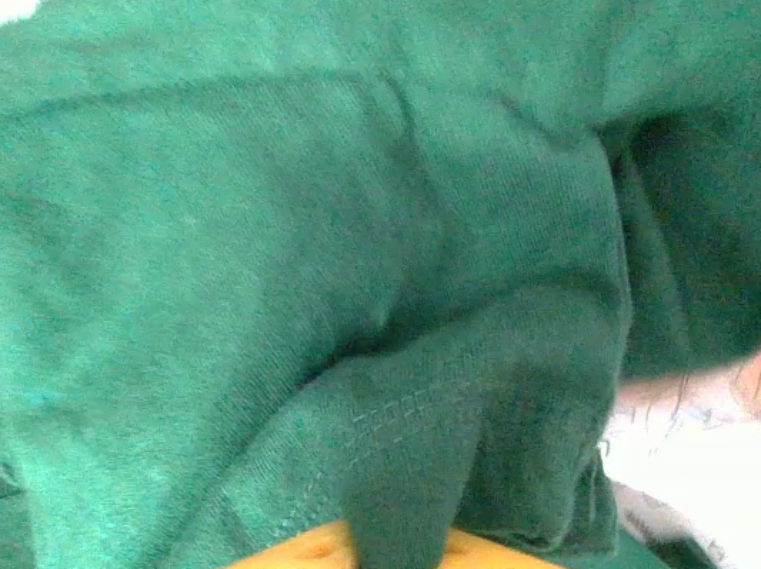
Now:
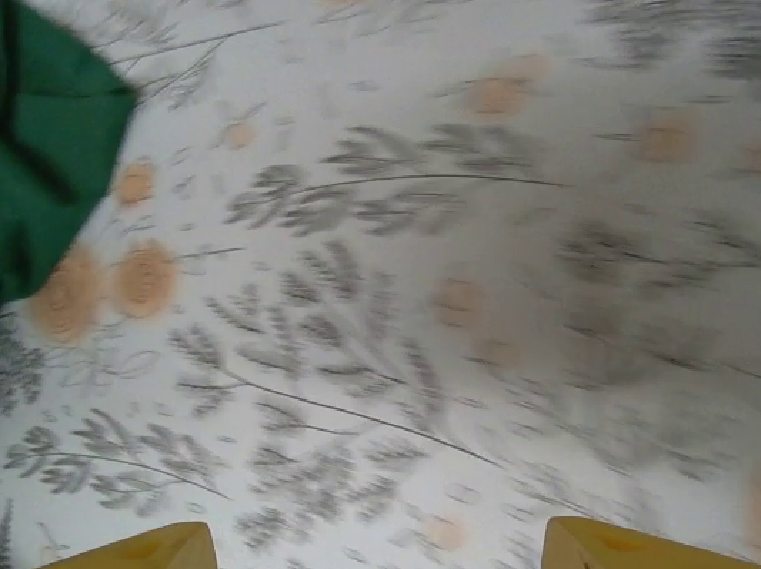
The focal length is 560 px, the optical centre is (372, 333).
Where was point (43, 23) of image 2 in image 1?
out of view
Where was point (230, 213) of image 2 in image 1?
out of view
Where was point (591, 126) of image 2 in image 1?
out of view
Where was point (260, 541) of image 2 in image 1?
out of view
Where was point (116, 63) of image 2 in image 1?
out of view
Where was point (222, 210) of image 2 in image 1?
out of view
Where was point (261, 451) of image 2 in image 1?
out of view
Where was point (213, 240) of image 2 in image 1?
out of view
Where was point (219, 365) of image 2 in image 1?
out of view
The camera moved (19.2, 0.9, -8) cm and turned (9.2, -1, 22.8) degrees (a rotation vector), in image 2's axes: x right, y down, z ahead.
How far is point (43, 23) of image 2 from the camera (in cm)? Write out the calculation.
Match in image 1: out of view, so can't triangulate
Estimated depth ≈ 23.0 cm
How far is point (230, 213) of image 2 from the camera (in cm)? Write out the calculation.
Match in image 1: out of view, so can't triangulate
Estimated depth ≈ 19.5 cm
